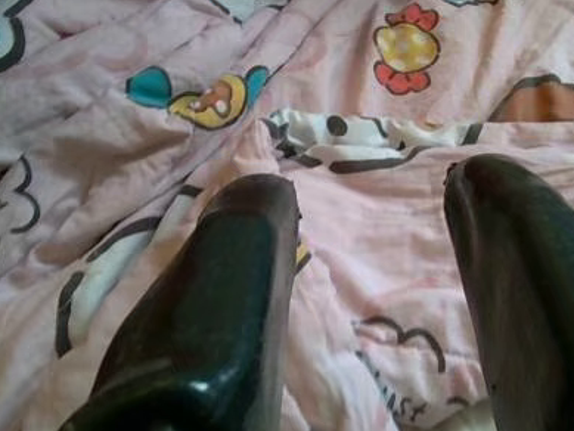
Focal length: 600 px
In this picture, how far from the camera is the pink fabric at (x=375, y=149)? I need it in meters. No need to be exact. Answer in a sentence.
The estimated depth of the pink fabric at (x=375, y=149) from the camera is 0.48 meters.

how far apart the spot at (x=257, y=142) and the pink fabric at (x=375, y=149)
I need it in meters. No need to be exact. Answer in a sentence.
The estimated distance from the pink fabric at (x=375, y=149) to the spot at (x=257, y=142) is 0.10 meters.

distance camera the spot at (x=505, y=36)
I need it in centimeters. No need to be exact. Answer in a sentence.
In camera coordinates, the spot at (x=505, y=36) has a depth of 60 centimeters.

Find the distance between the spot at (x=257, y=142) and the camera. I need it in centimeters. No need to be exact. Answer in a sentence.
Relative to the camera, the spot at (x=257, y=142) sits at a depth of 45 centimeters.

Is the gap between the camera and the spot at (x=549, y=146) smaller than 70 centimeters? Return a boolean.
true

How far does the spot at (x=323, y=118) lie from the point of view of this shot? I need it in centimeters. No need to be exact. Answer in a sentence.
The estimated depth of the spot at (x=323, y=118) from the camera is 51 centimeters.

